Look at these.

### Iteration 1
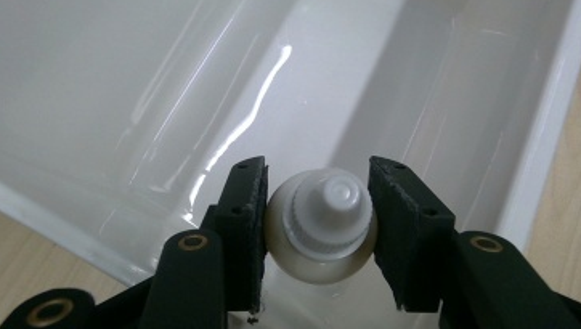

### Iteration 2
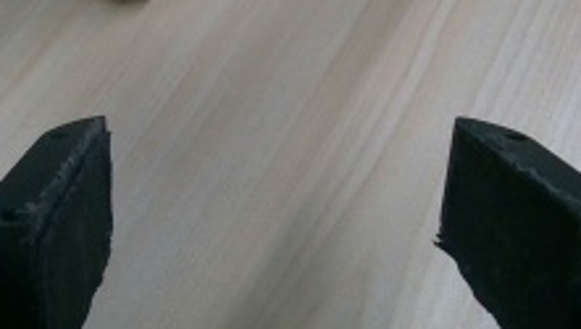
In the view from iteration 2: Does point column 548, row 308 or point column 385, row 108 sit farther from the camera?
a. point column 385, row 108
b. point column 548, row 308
a. point column 385, row 108
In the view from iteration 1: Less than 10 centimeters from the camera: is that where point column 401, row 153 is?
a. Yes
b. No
b. No
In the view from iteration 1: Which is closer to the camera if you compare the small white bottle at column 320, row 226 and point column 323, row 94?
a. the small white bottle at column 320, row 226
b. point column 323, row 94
a. the small white bottle at column 320, row 226
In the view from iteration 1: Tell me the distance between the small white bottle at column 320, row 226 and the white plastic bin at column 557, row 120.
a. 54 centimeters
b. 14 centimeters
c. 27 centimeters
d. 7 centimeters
d. 7 centimeters
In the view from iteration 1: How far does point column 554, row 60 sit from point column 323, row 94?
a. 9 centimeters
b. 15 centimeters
b. 15 centimeters
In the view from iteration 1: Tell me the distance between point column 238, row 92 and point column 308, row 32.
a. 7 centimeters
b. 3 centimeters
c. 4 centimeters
a. 7 centimeters
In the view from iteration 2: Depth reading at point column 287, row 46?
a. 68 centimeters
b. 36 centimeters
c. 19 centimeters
c. 19 centimeters
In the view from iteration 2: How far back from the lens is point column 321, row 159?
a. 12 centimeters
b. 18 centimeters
b. 18 centimeters
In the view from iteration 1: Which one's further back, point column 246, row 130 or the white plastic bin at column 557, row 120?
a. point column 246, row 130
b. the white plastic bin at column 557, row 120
a. point column 246, row 130
